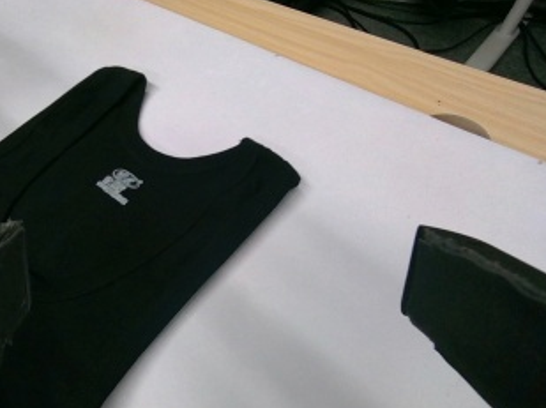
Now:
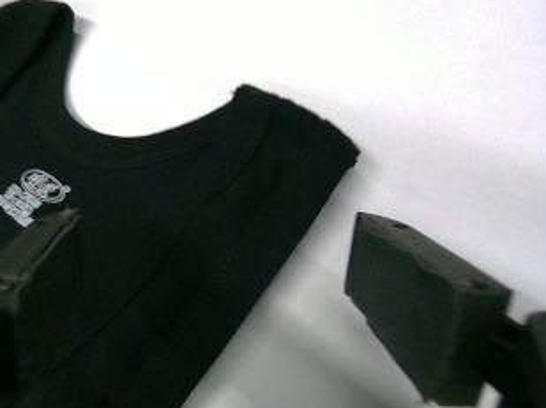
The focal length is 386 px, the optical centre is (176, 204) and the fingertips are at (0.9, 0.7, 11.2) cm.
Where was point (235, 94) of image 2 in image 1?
[241, 141]
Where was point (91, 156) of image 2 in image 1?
[155, 165]
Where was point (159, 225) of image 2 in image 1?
[194, 204]
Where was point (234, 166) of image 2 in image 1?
[236, 179]
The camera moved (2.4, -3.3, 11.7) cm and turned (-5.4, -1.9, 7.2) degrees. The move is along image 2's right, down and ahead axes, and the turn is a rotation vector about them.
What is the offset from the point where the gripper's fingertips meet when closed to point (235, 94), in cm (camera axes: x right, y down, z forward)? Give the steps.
Match in image 1: (241, 141)
Lens distortion: small, but there's too little parallax to triangulate reliably
Depth by eye ≈ 15.3 cm
Right of the camera = (x − centre x) × depth ÷ focal length = (235 − 176) × 15.3 ÷ 386 = 2.3 cm
Down from the camera = (y − centre y) × depth ÷ focal length = (94 − 204) × 15.3 ÷ 386 = -4.4 cm
From the fingertips = (right, down, depth) − fingertips = (2.3, -4.4, 15.3) − (0.9, 0.7, 11.2) = (1.4, -5.1, 4.1) cm
Between the fingers? no
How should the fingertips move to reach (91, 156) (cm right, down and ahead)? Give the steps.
Match in image 1: (155, 165)
Lens distortion: small
With the camera's turn undone = (155, 165) rotated by (5.4, 1.9, -7.2) degrees = (161, 130)
Parallax in x = 161 − 91 = 70 px
Pixels from centre = 161 − 176 = -15 px
Depth = (focal length × move right − pixels from centre × move ahead) ÷ parallax = (386 × 2.4 − (-15) × 11.7) ÷ 70 = (926.4 − (-175.5)) ÷ 70 = 1101.9 ÷ 70 = 15.7 cm
Right of the camera = (x − centre x) × depth ÷ focal length = (91 − 176) × 15.7 ÷ 386 = -3.5 cm
Down from the camera = (y − centre y) × depth ÷ focal length = (156 − 204) × 15.7 ÷ 386 = -2.0 cm
From the fingertips = (right, down, depth) − fingertips = (-3.5, -2.0, 15.7) − (0.9, 0.7, 11.2) = (-4.4, -2.7, 4.5) cm
Between the fingers? no
